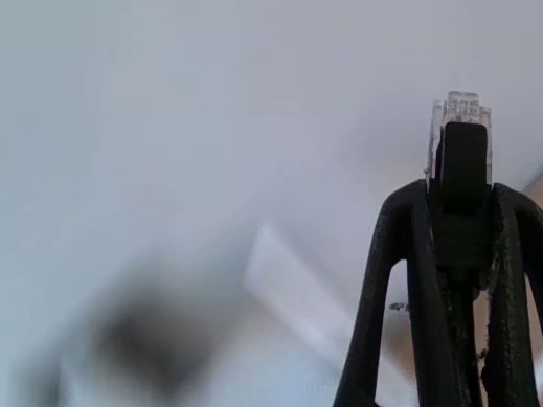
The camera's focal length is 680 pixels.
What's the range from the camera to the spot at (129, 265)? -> Approx. 0.418 meters.
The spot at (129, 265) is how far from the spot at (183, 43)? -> Approx. 0.132 meters.
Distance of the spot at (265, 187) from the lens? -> Approx. 0.439 meters.
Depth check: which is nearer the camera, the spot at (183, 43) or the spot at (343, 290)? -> The spot at (183, 43).
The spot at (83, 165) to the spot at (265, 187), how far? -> Approx. 0.108 meters.
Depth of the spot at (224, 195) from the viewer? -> Approx. 0.430 meters.
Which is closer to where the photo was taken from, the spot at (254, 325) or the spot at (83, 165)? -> The spot at (83, 165).
